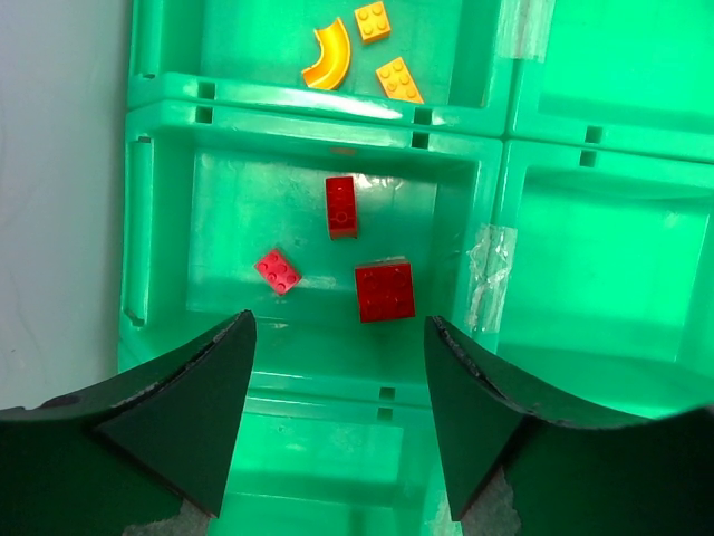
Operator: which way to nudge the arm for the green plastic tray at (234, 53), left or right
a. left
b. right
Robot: a
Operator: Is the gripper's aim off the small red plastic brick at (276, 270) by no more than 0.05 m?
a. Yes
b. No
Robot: b
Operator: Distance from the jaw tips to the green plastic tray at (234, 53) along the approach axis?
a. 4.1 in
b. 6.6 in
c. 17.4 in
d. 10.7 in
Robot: b
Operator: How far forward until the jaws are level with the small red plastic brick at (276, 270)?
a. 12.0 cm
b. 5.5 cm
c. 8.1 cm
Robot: c
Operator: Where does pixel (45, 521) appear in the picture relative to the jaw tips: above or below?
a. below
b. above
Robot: a
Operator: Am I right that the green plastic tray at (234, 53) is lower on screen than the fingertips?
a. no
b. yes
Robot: a
